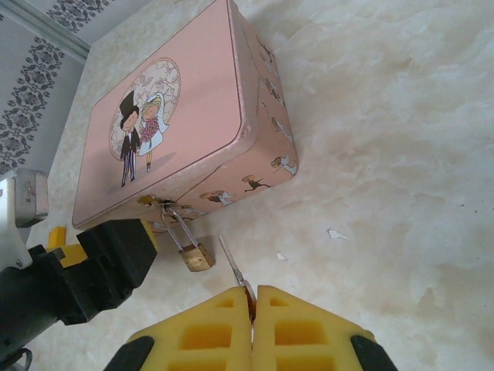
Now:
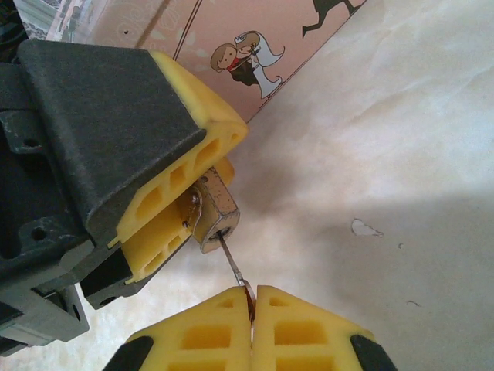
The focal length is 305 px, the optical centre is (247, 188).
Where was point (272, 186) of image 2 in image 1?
[244, 229]
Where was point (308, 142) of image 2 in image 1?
[263, 212]
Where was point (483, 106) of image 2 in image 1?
[325, 216]
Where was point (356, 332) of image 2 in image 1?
on the gripper
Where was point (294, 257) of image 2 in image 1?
[251, 265]
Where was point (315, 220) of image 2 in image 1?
[262, 250]
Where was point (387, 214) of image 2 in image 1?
[290, 251]
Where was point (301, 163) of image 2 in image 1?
[259, 221]
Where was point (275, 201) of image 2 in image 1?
[245, 237]
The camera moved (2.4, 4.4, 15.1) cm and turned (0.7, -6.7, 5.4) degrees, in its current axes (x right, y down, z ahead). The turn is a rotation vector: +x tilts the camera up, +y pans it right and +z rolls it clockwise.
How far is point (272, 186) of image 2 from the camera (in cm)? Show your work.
Same point in image 1: (244, 229)
Lens distortion: small
Corrected for the turn = (244, 229) rotated by (-0.7, 6.7, -5.4) degrees = (284, 231)
Shift in y = 231 − 186 = 45 px
Pixels from centre = 231 − 188 = 43 px
Depth = (focal length × move down − pixels from centre × move ahead) ÷ shift = (305 × 4.4 − 43 × 15.1) ÷ 45 = (1342 − 649.3) ÷ 45 = 692.7 ÷ 45 = 15.4 cm
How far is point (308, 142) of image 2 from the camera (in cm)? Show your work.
Same point in image 1: (263, 212)
Lens distortion: small
Corrected for the turn = (263, 212) rotated by (-0.7, 6.7, -5.4) degrees = (302, 213)
Shift in y = 213 − 142 = 71 px
Pixels from centre = 213 − 188 = 25 px
Depth = (focal length × move down − pixels from centre × move ahead) ÷ shift = (305 × 4.4 − 25 × 15.1) ÷ 71 = (1342 − 377.5) ÷ 71 = 964.5 ÷ 71 = 13.6 cm
